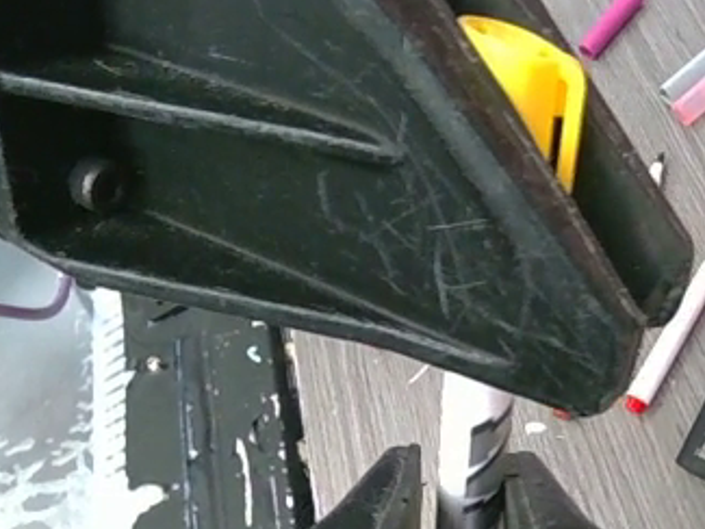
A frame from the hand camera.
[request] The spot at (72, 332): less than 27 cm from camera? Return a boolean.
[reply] False
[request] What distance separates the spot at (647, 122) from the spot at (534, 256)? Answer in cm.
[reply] Around 34.6 cm.
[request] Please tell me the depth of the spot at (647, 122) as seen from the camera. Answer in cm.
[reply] Around 40.6 cm.
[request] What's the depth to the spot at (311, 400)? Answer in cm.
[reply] Around 43.8 cm.
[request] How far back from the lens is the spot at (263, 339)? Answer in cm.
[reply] Around 47.7 cm.
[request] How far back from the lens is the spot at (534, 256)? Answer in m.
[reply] Around 0.090 m.
